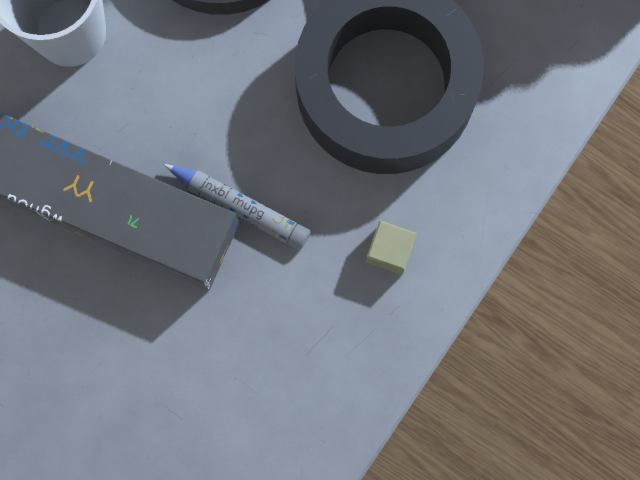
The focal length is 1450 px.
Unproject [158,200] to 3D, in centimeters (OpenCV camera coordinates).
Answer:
(-9.9, -2.4, 88.6)

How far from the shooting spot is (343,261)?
3.012 feet

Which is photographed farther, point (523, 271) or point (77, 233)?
point (523, 271)

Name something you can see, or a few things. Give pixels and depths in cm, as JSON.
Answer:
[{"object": "block", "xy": [391, 247], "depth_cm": 89.4}]

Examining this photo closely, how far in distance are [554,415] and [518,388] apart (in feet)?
0.18

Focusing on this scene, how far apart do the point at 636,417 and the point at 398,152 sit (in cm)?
97.3

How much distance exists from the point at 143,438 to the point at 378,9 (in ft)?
0.99

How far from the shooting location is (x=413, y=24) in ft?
3.01

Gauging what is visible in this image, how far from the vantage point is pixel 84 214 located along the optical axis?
0.89 m

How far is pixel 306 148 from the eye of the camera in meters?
0.93

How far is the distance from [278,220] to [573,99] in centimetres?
20.6

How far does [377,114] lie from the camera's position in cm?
93.3

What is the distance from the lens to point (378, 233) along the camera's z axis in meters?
0.90

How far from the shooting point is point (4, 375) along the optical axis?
0.91 m

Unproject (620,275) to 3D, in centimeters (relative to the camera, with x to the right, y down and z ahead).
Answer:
(36.9, 4.4, 178.0)

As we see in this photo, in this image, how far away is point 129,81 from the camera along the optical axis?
937mm
